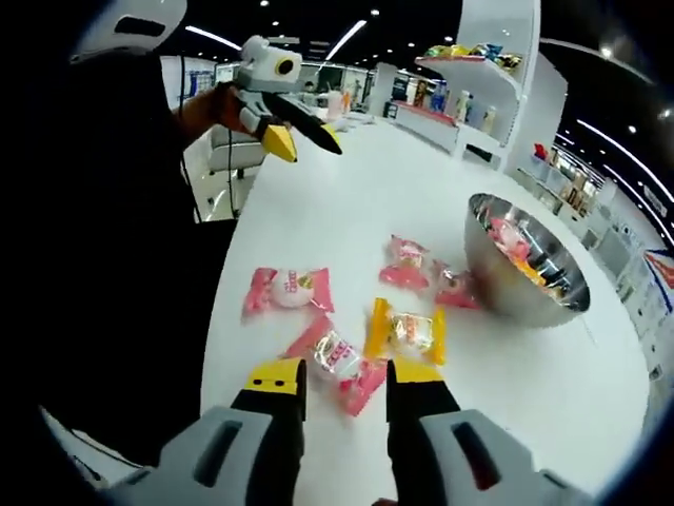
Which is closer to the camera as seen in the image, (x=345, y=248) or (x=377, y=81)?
(x=345, y=248)

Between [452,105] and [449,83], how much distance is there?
346 millimetres

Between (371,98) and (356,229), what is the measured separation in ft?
25.672

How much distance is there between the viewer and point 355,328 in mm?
184

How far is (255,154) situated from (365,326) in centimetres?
171.0

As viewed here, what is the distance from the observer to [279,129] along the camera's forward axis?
0.202 metres

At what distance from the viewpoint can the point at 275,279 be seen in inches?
7.33

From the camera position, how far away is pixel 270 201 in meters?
0.311

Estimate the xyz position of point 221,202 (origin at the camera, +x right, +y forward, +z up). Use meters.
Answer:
(-1.001, 1.551, 0.409)

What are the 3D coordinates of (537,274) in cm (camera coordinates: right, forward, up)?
(22.9, 19.3, -2.5)

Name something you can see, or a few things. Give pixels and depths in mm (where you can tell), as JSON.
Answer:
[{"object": "white worktop", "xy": [316, 211], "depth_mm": 308}, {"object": "yellow marshmallow", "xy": [407, 330], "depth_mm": 166}, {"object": "steel bowl", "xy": [523, 269]}]

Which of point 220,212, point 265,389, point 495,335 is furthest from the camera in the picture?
point 220,212

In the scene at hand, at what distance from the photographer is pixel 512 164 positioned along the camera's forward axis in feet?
6.642

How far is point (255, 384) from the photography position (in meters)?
0.073

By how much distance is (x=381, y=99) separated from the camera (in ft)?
20.249

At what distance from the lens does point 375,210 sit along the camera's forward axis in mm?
337

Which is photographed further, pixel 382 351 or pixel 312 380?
pixel 382 351

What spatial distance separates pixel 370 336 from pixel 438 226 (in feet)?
0.788
